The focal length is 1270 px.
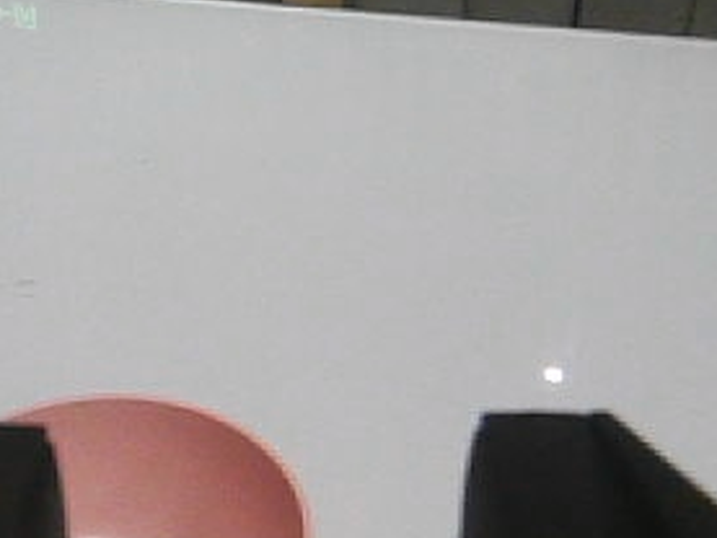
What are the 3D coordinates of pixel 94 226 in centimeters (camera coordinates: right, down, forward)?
(-13.8, -2.2, 65.7)

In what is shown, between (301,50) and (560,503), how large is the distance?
77.8cm

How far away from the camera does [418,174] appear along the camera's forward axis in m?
0.72

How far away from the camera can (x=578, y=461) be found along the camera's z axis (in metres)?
0.11

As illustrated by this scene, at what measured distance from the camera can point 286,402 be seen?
1.787 ft

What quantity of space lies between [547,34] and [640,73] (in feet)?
0.26

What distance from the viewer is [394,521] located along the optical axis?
1.602 ft

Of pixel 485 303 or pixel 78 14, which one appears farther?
pixel 78 14

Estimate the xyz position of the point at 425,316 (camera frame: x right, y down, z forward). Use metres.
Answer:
(0.031, 0.022, 0.604)

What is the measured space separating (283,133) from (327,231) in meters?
0.12

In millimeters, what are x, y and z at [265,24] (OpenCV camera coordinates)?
(-66, -175, 900)

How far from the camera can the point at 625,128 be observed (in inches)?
30.72

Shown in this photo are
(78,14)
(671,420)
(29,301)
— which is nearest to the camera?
(671,420)

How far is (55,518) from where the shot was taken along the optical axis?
0.10 metres

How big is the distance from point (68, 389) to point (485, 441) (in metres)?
0.45

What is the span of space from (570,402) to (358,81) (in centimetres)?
32.9

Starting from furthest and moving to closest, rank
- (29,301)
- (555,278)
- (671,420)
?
(555,278), (29,301), (671,420)

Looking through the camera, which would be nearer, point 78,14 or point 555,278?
point 555,278

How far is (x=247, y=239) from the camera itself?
2.146ft

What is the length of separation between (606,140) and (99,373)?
35.4 cm

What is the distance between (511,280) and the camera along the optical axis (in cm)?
63.3

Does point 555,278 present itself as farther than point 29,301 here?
Yes

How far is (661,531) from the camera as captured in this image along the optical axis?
10.1 cm
